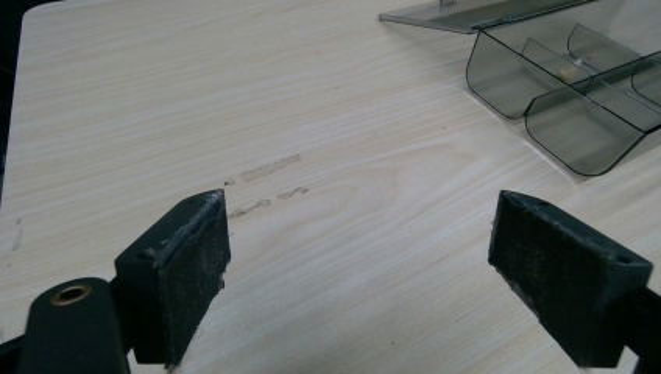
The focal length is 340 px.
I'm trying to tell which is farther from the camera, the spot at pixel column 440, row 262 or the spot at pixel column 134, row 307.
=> the spot at pixel column 440, row 262
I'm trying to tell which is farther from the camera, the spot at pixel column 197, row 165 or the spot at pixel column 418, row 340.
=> the spot at pixel column 197, row 165
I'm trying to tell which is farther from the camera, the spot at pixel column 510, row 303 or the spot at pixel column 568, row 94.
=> the spot at pixel column 568, row 94
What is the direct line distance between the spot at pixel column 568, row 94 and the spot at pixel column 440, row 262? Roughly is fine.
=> 13 centimeters
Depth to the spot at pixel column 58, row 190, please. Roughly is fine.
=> 20 centimeters
